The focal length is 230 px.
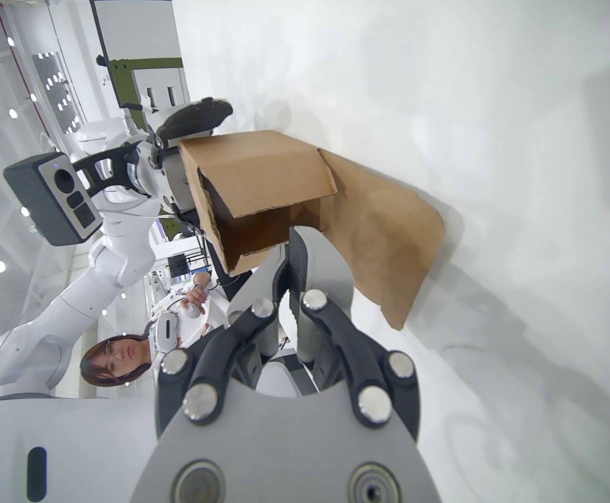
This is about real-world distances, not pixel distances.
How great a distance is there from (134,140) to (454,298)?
0.309m

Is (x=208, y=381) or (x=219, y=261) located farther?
(x=219, y=261)

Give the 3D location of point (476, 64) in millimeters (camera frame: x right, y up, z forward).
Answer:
(53, 57, 64)

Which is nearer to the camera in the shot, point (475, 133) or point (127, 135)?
point (475, 133)

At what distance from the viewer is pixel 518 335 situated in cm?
8.1

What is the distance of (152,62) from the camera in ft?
2.098

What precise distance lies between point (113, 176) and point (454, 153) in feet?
0.961

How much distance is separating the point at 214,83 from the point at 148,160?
0.187m

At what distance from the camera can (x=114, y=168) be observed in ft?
0.721

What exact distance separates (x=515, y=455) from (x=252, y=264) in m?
0.175

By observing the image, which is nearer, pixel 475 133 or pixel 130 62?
pixel 475 133

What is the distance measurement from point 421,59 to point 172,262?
18.377 feet

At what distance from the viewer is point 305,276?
0.319 ft

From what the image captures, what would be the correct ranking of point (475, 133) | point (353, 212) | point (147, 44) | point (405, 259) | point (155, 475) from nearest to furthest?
point (155, 475)
point (475, 133)
point (405, 259)
point (353, 212)
point (147, 44)

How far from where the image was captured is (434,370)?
0.127 meters

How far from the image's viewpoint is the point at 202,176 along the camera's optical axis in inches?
5.37

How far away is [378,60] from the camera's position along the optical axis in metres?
0.092

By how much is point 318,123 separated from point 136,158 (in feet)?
0.620

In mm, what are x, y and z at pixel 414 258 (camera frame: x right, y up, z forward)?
(51, -3, 107)

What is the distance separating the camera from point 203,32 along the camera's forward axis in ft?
0.897

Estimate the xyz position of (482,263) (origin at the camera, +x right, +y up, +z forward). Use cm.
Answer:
(6.7, -0.5, 8.5)

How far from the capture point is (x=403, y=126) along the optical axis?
94 mm

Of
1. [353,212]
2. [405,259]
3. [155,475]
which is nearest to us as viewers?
[155,475]
